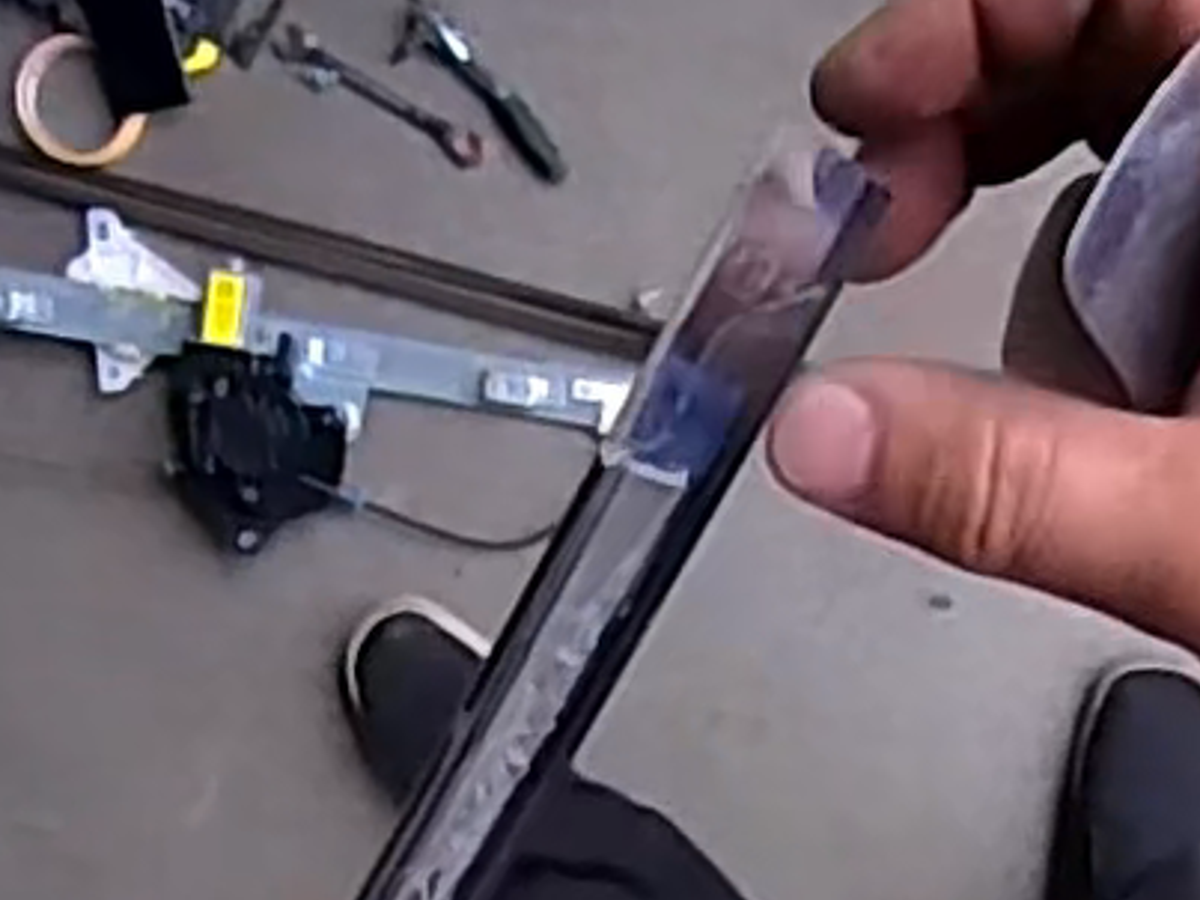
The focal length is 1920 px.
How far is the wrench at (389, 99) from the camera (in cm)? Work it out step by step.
Opposite edges: (270, 35), (482, 165)
Physical span across the line of sight ≈ 17.3 cm
Span in the image = √((482 − 270)² + (165 − 35)²) = 249 px
Depth = focal length × physical span / span in the image = 1920 × 17.3 / 249 = 133.4 cm
